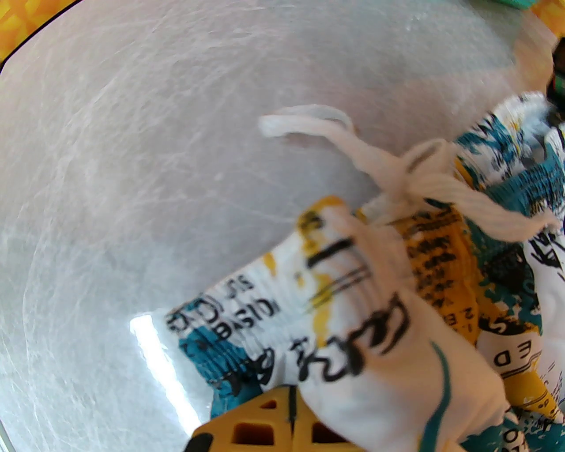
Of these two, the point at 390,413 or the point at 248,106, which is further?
the point at 248,106

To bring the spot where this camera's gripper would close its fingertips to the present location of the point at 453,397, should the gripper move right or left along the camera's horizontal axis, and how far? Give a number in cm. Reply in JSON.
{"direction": "right", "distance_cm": 3.5}

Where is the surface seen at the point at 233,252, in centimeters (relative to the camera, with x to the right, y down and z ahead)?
(-1.8, 0.5, 10.9)

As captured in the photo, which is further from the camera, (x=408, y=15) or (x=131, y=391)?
(x=408, y=15)

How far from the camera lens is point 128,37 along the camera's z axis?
14.1 cm

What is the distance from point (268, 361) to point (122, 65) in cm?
17.6

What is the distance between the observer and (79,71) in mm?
134

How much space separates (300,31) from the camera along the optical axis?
14.0cm

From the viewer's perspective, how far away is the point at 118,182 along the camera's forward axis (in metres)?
0.115

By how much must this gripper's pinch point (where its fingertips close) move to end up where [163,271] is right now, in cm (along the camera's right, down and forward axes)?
(-4.8, -3.7, 1.7)

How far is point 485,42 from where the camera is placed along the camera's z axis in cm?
15.6

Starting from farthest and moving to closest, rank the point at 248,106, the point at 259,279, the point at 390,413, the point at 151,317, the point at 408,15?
1. the point at 408,15
2. the point at 248,106
3. the point at 151,317
4. the point at 259,279
5. the point at 390,413

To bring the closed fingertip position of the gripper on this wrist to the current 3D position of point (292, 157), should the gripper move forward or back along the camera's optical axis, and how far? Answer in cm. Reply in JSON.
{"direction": "forward", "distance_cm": 2.9}

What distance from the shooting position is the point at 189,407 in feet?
0.313

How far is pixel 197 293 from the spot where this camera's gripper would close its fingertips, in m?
0.048

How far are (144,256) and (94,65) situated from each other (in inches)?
5.56

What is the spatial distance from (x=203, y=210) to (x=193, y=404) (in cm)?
7.6

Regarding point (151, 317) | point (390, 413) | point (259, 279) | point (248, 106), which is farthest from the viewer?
point (248, 106)

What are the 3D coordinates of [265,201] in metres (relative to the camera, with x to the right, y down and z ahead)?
(-0.007, -0.015, 0.114)

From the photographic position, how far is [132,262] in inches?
4.22

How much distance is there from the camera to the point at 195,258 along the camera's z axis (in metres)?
0.108

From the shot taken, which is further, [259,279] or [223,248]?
[223,248]

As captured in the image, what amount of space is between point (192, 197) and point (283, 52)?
93mm

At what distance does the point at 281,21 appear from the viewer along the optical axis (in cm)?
14.2

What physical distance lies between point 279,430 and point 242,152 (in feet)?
0.335

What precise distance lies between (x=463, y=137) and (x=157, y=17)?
209 millimetres

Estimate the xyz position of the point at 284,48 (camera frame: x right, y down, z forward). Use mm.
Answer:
(0, -104, 135)
